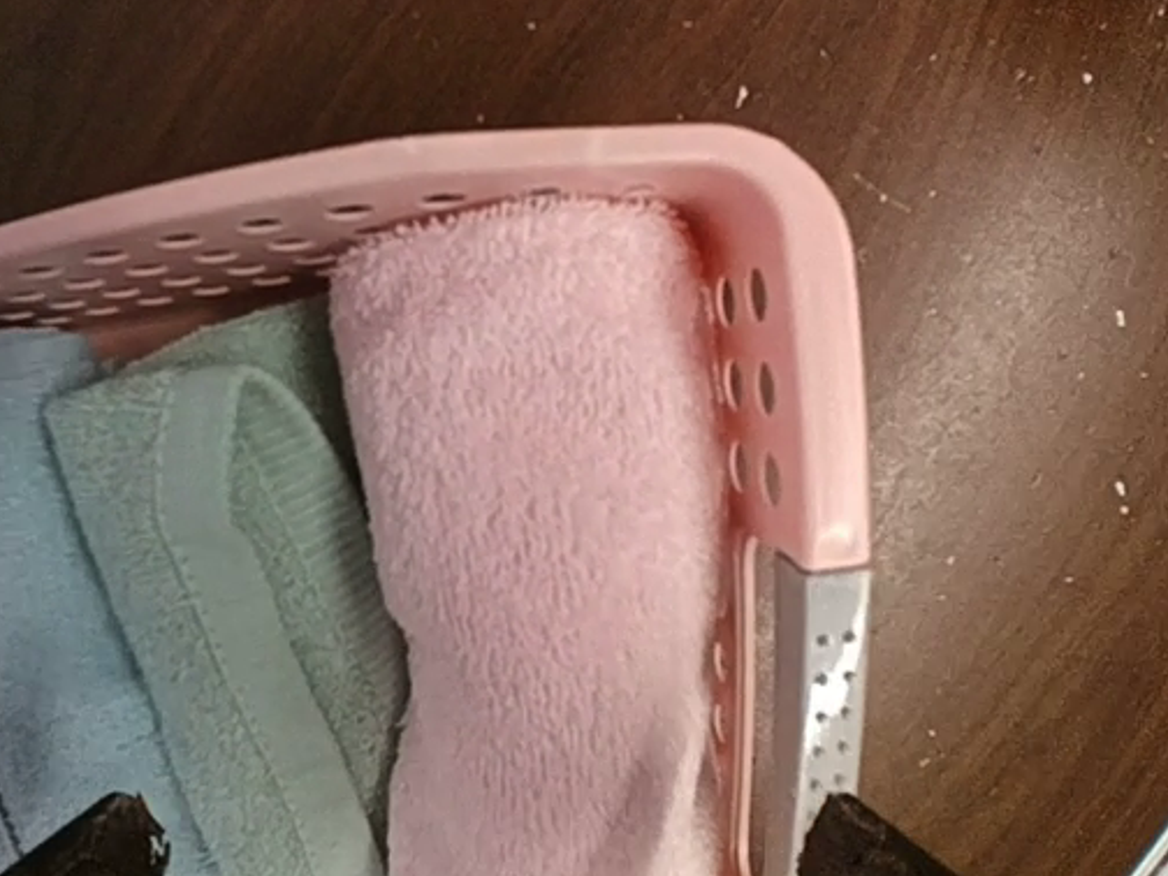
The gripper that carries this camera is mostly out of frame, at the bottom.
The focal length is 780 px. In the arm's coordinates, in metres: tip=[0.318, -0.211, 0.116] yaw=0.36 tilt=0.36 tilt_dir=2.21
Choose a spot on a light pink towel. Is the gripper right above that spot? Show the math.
Light pink towel: pixel (524, 346)
Going straight down, the gripper lands at: (495, 759)
Gap right in the image ≈ 0.003 m
Gap up in the image ≈ 0.066 m
Image right, in the arm's axes = (cos(yaw), sin(yaw)) = (cos(0.36), sin(0.36)) = (0.936, 0.352)
Image up, in the arm's axes = (-sin(yaw), cos(yaw)) = (-0.352, 0.936)
Move = gap right * image right + gap up * image up = 0.003 * (0.936, 0.352) + 0.066 * (-0.352, 0.936) = (-0.020, 0.063) m
Goal = tip + move = (0.318, -0.211) + (-0.020, 0.063) = (0.298, -0.148) m
Length of the move = sqrt((-0.020)^2 + 0.063^2) = 0.066 m
Lined up (within 0.02 m)? 0.066 >= 0.02, so no
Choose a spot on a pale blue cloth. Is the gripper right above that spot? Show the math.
Pale blue cloth: pixel (19, 703)
Going straight down, the gripper lands at: (495, 759)
Gap right in the image ≈ -0.102 m
Gap up in the image ≈ -0.005 m (as if seen from straight overhead; perspective puts the point's pixel above the landing spot)
Image right, in the arm's axes = (cos(yaw), sin(yaw)) = (cos(0.36), sin(0.36)) = (0.936, 0.352)
Image up, in the arm's axes = (-sin(yaw), cos(yaw)) = (-0.352, 0.936)
Move = gap right * image right + gap up * image up = -0.102 * (0.936, 0.352) + (-0.005) * (-0.352, 0.936) = (-0.094, -0.041) m
Goal = tip + move = (0.318, -0.211) + (-0.094, -0.041) = (0.224, -0.252) m
Length of the move = sqrt((-0.094)^2 + (-0.041)^2) = 0.103 m
Lined up (within 0.02 m)? 0.103 >= 0.02, so no
